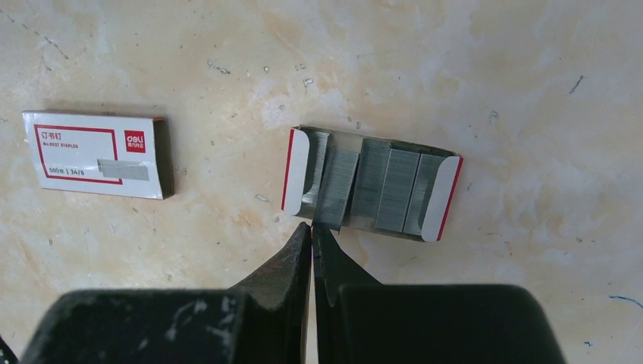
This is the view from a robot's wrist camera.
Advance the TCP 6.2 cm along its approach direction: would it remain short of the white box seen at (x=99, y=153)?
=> no
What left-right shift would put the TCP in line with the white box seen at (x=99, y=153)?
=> left 10.1 cm
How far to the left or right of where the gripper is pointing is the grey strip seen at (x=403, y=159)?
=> right 3.7 cm
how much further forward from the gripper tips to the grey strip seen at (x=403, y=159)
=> 1.4 cm
